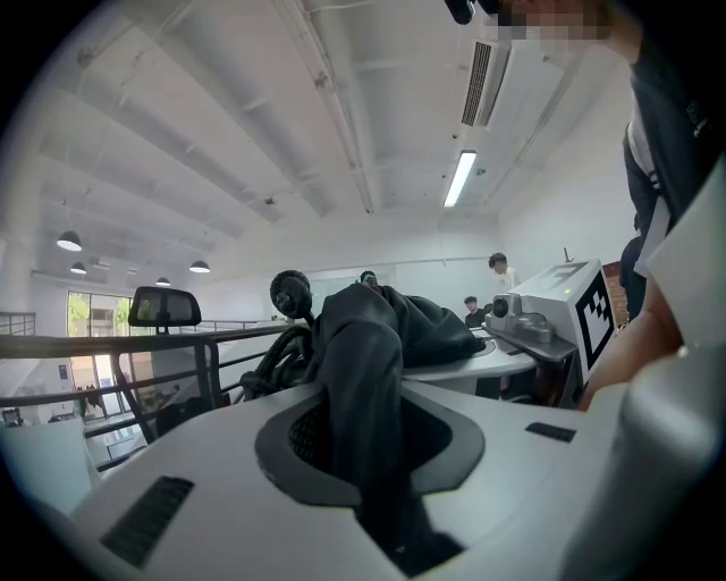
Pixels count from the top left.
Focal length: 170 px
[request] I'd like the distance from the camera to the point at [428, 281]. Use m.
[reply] 3.633 m
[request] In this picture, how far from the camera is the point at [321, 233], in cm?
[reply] 404.8 cm
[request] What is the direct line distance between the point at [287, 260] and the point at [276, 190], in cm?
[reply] 175.5 cm
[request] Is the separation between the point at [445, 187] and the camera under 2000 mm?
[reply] no
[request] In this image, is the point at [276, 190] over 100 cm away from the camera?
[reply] yes
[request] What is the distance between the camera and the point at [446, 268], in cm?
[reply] 356.4 cm
